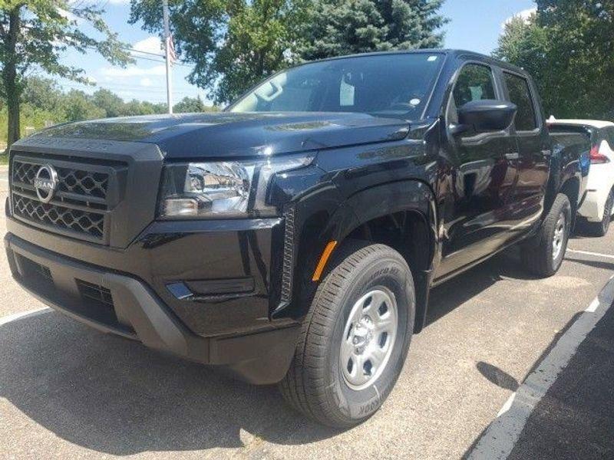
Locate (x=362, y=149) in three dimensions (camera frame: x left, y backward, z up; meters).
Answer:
(-0.25, -2.40, 0.36)

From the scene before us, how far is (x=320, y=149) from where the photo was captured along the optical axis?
2215 millimetres

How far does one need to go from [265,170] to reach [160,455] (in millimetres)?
1351

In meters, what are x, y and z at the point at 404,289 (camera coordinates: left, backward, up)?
(-0.49, -2.69, -0.30)

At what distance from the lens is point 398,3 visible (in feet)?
53.2

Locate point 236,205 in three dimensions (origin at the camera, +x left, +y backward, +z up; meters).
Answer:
(0.27, -1.99, 0.09)

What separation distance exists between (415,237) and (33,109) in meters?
56.8

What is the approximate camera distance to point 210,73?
97.8ft

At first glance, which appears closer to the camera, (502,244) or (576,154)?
(502,244)

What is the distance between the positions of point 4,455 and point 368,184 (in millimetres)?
1963

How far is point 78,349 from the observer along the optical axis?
3281 mm

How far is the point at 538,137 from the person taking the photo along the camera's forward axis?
14.0ft

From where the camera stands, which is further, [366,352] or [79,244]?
[366,352]

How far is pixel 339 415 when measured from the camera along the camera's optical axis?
2.41m

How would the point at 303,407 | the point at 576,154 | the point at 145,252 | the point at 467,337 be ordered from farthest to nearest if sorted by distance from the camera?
1. the point at 576,154
2. the point at 467,337
3. the point at 303,407
4. the point at 145,252

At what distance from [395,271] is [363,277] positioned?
28 cm

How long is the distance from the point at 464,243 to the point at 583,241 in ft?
15.3

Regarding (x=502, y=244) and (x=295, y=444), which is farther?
(x=502, y=244)

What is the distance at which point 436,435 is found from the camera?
8.28 feet

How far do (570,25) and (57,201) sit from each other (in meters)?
28.1

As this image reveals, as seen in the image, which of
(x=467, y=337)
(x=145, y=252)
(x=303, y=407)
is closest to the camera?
(x=145, y=252)

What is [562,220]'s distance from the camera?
512 centimetres

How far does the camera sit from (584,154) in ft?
18.5
